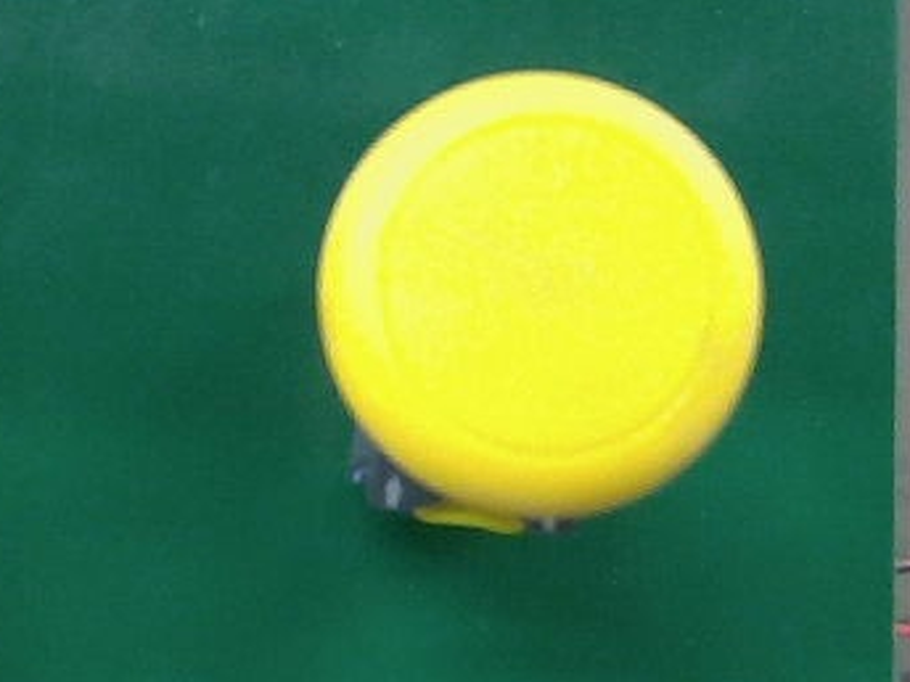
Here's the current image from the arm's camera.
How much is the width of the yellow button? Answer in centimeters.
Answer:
4.4 centimetres
